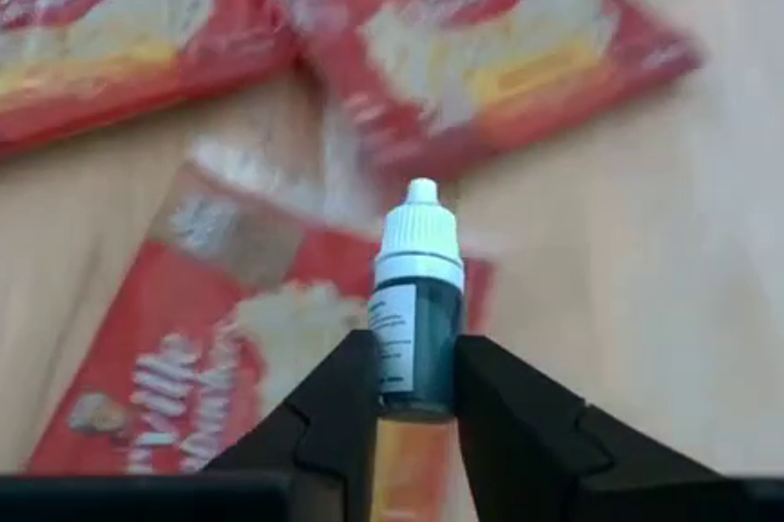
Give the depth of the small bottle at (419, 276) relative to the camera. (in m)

0.105 m

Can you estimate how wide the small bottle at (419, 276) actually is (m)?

0.017 m

